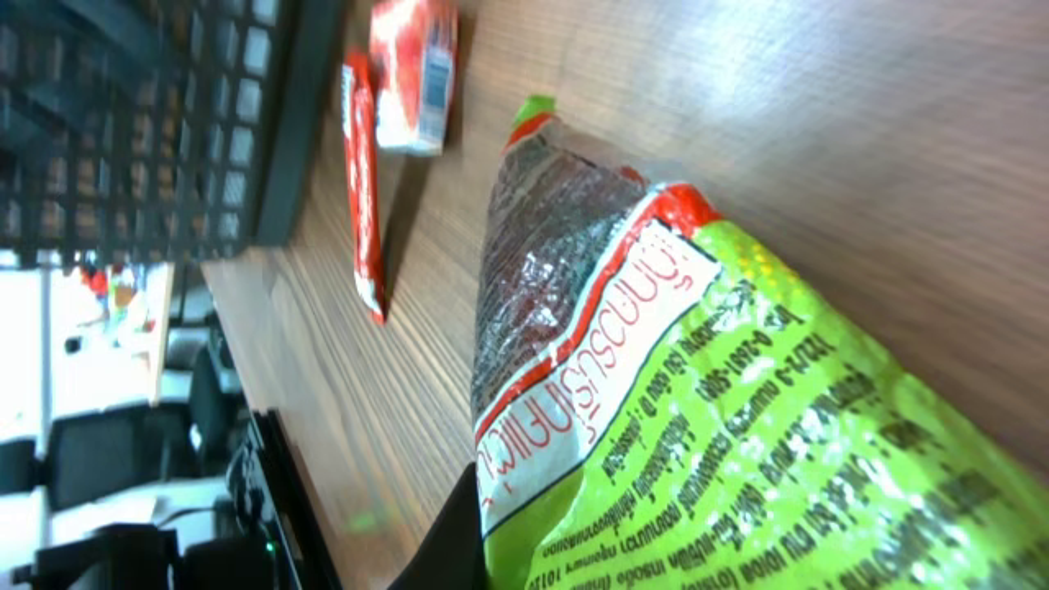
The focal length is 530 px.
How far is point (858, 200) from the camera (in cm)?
13.5
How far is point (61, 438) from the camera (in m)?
2.012
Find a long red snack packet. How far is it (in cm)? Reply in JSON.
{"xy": [358, 92], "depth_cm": 27.7}
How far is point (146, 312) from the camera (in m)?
1.816
